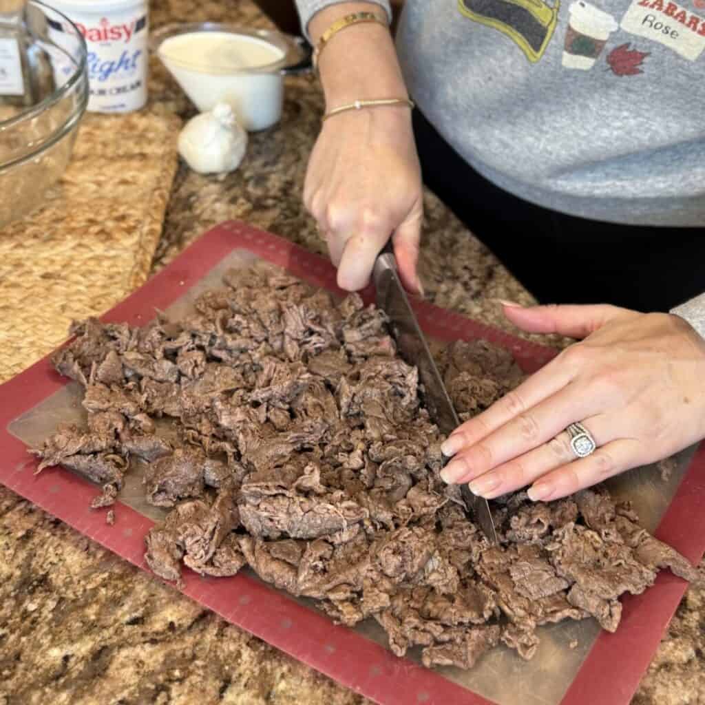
the gold bracelet at (x=368, y=105) span: 57 mm
range to the knife: 764 mm
the gold bracelet at (x=368, y=105) depth estimate: 811 mm
